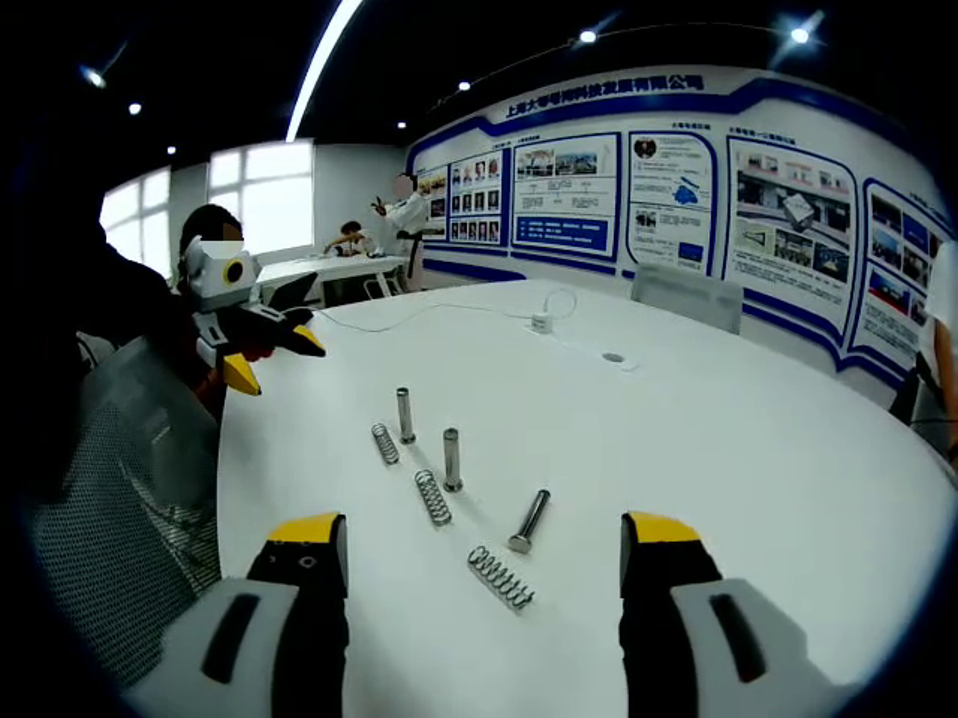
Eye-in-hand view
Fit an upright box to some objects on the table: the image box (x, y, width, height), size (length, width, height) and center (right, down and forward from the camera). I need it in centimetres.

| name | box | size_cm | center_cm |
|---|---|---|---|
| metal pin | [507, 489, 44, 64] | [5.6, 1.4, 1.6] | [3.9, 12.1, 21.2] |
| metal pin | [443, 428, 20, 64] | [1.4, 1.1, 5.7] | [-2.0, 8.5, 24.2] |

